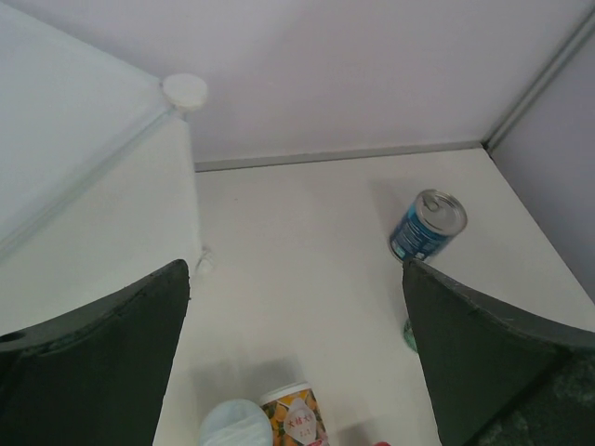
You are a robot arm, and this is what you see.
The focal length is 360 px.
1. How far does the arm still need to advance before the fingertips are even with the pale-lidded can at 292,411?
1.6 cm.
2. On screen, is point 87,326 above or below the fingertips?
Below.
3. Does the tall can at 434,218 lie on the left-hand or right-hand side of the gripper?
Right.
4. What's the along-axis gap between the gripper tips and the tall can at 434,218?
27.4 cm.
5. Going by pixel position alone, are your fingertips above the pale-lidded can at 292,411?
Yes.
